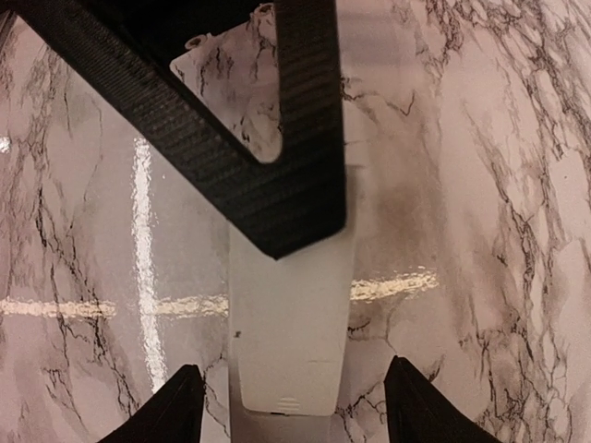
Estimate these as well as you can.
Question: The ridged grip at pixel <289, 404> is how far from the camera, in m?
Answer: 0.067 m

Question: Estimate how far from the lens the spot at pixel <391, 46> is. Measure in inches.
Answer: 5.8 in

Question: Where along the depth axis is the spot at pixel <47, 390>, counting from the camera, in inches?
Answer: 4.3 in

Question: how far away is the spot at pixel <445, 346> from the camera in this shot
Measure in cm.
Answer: 12.0 cm

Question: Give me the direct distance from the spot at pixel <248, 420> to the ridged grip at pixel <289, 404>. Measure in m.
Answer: 0.039 m

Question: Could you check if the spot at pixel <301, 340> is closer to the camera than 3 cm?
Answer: no

